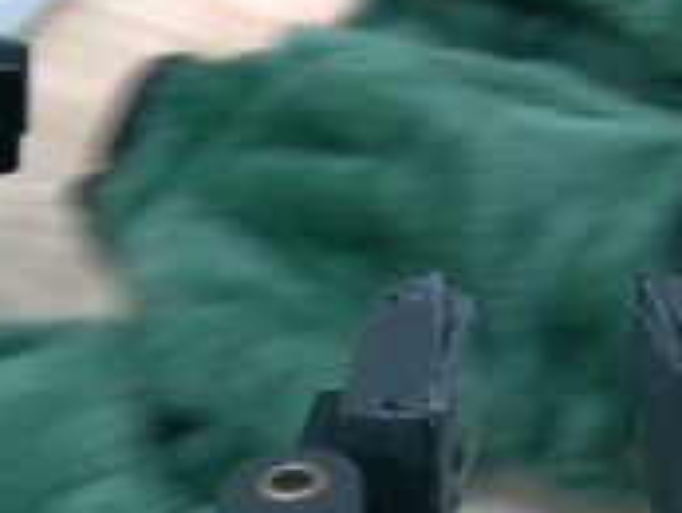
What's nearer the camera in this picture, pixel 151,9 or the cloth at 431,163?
cloth at 431,163
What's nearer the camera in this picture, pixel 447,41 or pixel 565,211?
pixel 565,211
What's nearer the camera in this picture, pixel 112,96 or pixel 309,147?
pixel 309,147
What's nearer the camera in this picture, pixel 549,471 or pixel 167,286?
pixel 549,471
